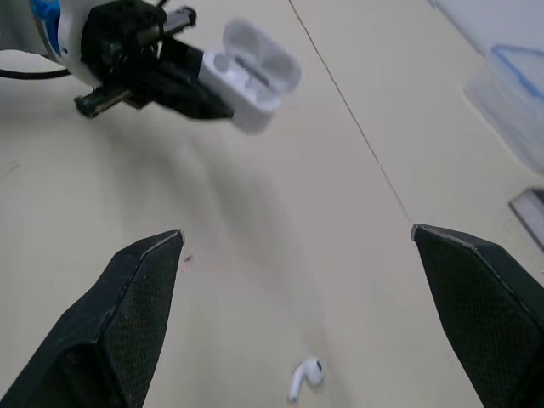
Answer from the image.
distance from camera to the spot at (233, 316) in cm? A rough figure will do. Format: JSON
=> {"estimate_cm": 25}
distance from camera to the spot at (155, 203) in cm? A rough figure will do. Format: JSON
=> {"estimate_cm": 28}
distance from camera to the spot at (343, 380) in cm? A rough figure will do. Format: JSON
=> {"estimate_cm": 24}
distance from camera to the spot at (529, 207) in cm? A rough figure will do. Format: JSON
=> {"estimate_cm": 39}
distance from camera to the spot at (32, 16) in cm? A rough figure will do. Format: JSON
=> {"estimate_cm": 22}
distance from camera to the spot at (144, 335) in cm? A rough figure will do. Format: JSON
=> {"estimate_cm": 7}
